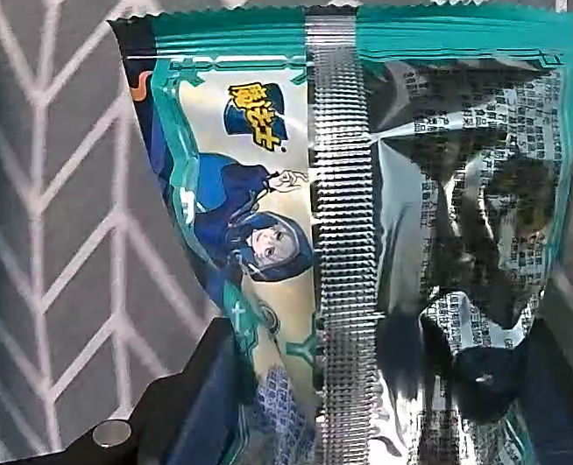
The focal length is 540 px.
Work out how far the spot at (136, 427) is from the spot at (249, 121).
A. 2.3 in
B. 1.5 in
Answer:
A.
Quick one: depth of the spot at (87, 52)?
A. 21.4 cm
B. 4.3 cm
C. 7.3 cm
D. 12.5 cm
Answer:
D.
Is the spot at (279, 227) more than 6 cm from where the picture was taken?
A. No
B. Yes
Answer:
B.
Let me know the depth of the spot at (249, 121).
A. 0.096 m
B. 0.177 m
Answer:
A.
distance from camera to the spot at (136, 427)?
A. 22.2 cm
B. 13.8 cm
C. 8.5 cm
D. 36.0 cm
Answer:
C.
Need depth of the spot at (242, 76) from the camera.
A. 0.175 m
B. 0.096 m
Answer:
B.
